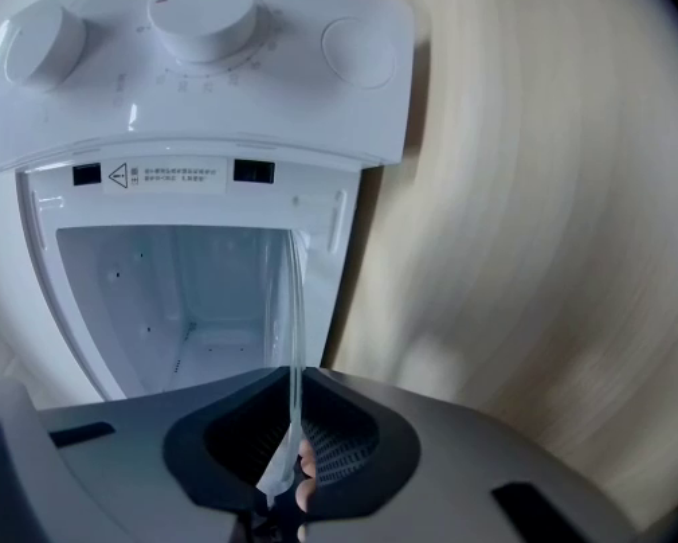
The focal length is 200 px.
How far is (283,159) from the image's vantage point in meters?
0.103

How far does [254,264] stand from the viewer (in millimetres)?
373

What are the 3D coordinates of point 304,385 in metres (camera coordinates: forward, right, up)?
(0.094, -0.016, -0.058)

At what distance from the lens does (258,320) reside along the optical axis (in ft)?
1.403

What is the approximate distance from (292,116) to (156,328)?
0.357 meters

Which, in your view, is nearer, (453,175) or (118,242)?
(453,175)

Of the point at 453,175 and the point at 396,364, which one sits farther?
the point at 396,364

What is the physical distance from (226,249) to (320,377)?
32.9cm

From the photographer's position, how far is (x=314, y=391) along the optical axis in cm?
8.8

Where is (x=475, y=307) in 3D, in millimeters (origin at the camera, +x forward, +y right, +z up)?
(86, 63, -16)

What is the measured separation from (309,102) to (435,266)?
99mm

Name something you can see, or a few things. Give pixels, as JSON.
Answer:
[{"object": "control panel", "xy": [198, 54]}]

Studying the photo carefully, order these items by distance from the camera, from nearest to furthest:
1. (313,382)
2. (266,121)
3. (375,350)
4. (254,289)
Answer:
1. (266,121)
2. (313,382)
3. (375,350)
4. (254,289)

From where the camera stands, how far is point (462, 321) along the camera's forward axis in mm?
92

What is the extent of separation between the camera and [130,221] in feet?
0.260

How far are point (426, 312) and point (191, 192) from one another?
149 millimetres

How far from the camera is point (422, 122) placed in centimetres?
10.2

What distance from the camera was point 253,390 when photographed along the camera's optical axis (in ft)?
0.238
